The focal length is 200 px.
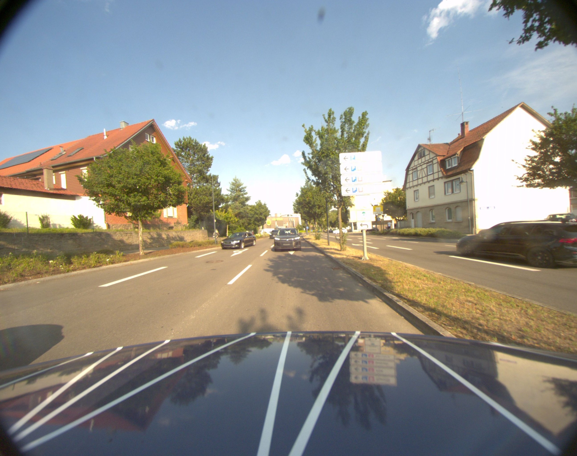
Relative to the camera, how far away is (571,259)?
5.84 meters

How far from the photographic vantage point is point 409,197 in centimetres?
2991

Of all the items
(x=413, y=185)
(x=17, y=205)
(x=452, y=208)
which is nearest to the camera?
(x=17, y=205)

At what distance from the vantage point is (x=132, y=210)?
543 inches

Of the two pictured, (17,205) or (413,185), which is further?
(413,185)

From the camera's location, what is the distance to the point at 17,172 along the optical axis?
23.1 m

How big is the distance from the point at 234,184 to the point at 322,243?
26846 millimetres

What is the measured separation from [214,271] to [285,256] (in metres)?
4.80

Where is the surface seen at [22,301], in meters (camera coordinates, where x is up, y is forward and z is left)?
(-1.86, 5.29, 6.97)

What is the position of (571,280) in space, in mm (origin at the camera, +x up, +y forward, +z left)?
(-1338, 5439, -7554)

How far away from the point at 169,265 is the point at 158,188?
5304 millimetres

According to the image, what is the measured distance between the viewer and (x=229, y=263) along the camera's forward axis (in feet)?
34.0

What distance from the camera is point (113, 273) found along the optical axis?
8681 millimetres

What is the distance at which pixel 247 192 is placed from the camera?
4101 cm

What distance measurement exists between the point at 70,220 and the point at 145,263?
1239cm

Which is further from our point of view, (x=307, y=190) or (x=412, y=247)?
(x=307, y=190)

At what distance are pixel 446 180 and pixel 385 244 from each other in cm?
1284

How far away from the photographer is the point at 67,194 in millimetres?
17073

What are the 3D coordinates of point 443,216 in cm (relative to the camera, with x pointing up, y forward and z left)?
(163, 2371, -1807)

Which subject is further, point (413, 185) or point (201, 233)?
point (413, 185)

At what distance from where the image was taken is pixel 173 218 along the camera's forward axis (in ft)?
85.8

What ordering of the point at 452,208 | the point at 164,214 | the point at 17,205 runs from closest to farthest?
the point at 17,205 → the point at 452,208 → the point at 164,214

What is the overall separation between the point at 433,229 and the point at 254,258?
786 inches
